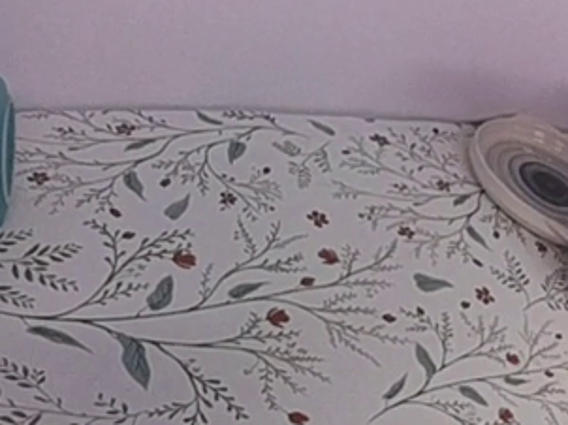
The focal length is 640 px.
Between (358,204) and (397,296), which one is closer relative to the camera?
(397,296)

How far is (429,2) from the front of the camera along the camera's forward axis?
556 millimetres

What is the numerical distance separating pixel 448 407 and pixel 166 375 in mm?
178

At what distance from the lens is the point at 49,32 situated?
466 mm

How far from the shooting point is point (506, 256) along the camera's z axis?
51.8 cm

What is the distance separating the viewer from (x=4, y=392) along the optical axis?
0.320 m

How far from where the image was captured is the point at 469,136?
2.159ft

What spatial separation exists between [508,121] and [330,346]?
1.244 ft

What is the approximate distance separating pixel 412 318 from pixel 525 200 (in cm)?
21.3

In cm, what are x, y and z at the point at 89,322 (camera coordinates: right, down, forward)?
(-11.8, 6.4, 37.0)

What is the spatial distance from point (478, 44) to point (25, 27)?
1.384 ft

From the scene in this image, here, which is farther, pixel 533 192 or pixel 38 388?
pixel 533 192

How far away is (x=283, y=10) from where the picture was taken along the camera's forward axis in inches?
20.50

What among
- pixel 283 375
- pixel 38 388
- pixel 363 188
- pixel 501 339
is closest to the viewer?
pixel 38 388

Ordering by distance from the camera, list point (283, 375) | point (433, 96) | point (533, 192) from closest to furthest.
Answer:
point (283, 375) < point (533, 192) < point (433, 96)

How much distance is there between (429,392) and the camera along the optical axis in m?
0.393

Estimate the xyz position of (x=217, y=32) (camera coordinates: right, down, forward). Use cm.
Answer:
(-5.7, -14.8, 51.6)

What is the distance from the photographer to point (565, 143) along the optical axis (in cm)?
66.2

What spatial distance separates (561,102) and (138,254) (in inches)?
21.10

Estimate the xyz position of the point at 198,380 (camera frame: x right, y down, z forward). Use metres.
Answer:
(-0.051, 0.096, 0.360)

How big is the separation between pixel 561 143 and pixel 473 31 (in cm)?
17.3

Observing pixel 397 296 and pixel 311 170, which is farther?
pixel 311 170

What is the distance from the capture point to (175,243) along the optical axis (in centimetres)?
43.6
